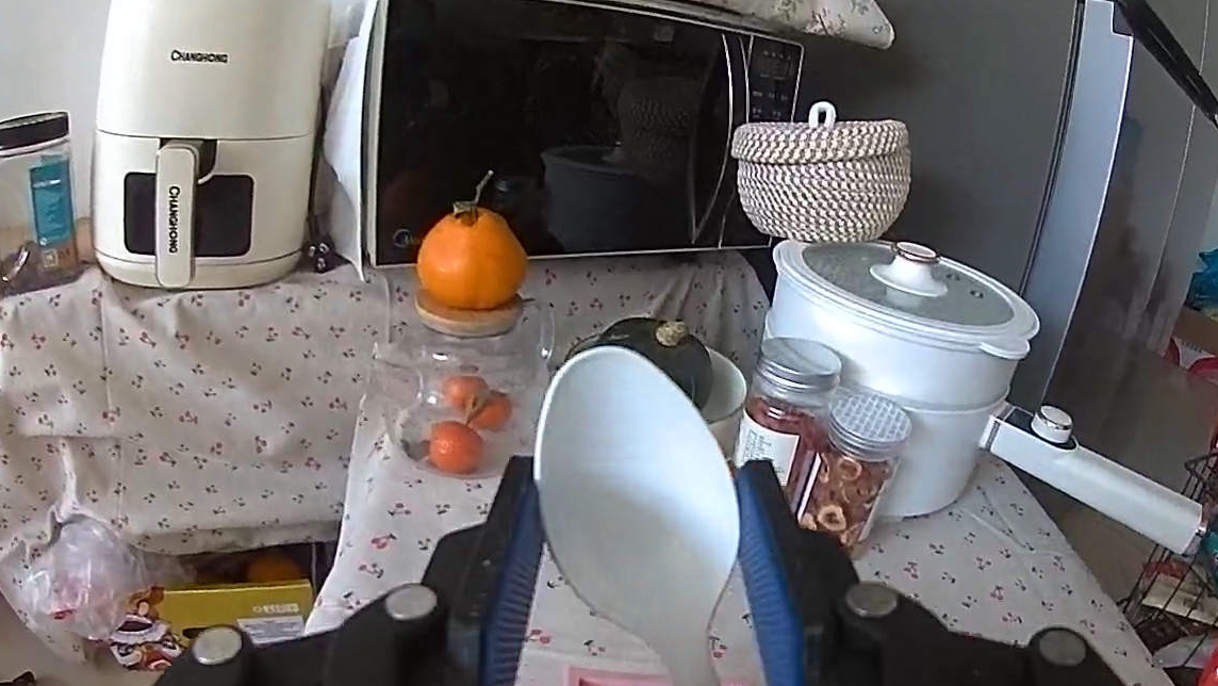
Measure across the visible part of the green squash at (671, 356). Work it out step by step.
Actual size ≈ 8.9 cm
Edges: (607, 329), (713, 374)
Size in the image = √((713 − 607)² + (374 − 329)²) = 115 px
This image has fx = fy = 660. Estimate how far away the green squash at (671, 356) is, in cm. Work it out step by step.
Distance = focal length × actual size / size in the image = 660 × 8.9 / 115 = 51.1 cm
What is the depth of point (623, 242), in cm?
66.0
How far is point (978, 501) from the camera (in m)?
0.518
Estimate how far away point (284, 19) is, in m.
0.469
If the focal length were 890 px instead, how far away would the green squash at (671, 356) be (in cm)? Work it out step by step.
Distance = focal length × actual size / size in the image = 890 × 8.9 / 115 = 68.9 cm
